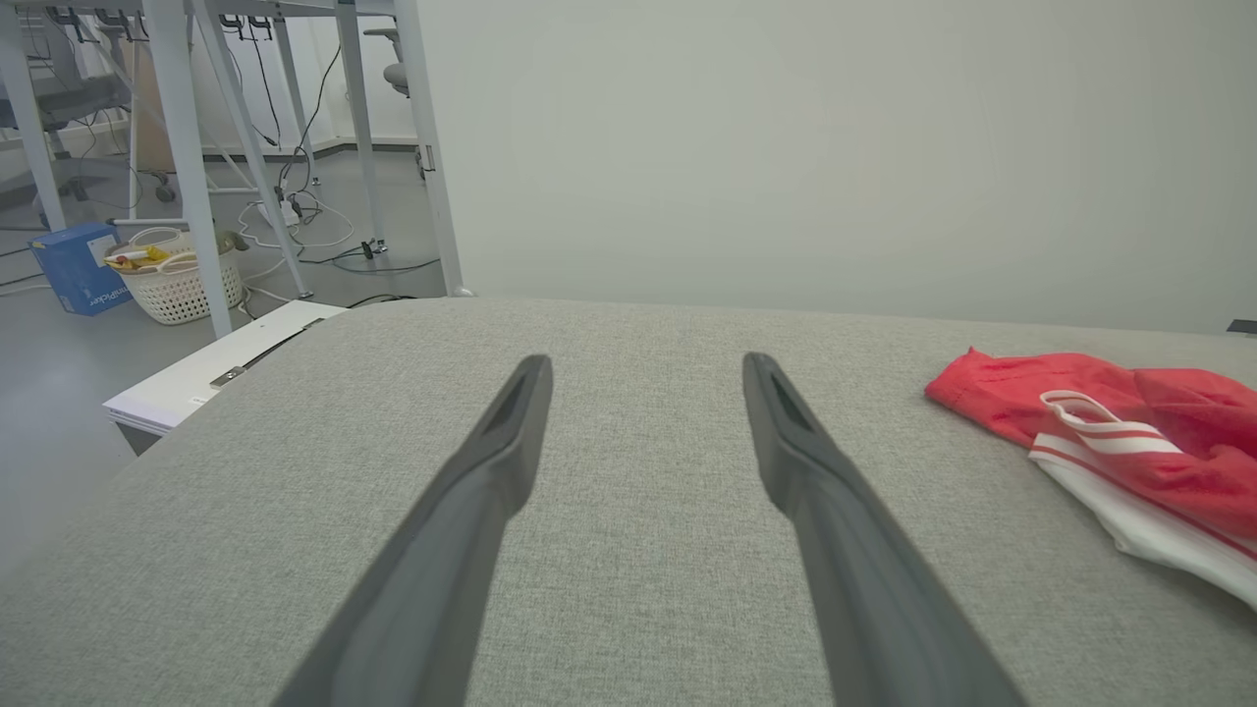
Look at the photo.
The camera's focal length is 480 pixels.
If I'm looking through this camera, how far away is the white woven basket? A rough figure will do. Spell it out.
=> One hundred eight centimetres.
